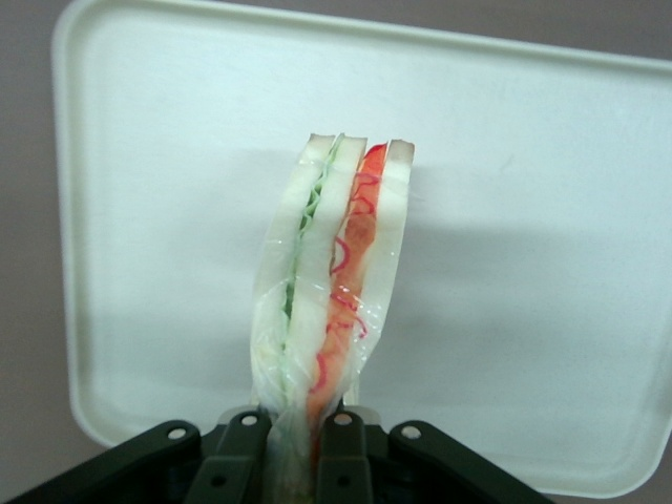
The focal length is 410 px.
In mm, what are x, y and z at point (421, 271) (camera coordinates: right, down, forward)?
(49, 8, 242)

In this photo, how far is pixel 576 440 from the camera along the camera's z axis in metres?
0.271

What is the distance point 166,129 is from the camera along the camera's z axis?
22.3 centimetres

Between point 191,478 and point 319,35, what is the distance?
0.205 meters

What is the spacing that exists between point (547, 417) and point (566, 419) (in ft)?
0.042

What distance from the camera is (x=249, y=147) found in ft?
0.738

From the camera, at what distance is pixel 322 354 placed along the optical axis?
0.117m

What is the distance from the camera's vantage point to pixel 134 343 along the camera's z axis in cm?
25.3

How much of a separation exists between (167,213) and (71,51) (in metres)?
0.095

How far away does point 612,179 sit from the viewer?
22.9 centimetres

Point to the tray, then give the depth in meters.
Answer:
(588, 264), 0.241 meters

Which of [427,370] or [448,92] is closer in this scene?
[448,92]

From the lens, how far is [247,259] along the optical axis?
240mm

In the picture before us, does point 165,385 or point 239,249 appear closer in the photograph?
point 239,249

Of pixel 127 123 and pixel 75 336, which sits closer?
pixel 127 123

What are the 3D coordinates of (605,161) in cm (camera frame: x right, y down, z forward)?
(14.9, -5.4, 22.7)

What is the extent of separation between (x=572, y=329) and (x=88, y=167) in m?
0.302

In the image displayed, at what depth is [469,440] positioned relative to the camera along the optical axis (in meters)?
0.270
